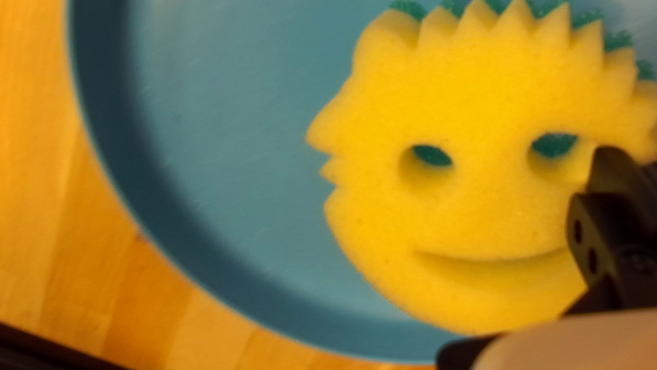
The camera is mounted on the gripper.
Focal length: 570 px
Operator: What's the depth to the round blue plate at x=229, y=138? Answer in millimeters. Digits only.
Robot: 248
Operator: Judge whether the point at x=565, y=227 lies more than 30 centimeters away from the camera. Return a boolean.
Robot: false
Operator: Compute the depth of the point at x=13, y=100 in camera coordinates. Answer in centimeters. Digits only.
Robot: 25.9
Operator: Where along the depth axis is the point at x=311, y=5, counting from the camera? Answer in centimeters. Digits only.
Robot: 21.4
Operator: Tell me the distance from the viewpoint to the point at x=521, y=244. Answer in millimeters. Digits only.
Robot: 159
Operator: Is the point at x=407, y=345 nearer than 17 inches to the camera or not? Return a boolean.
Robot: true
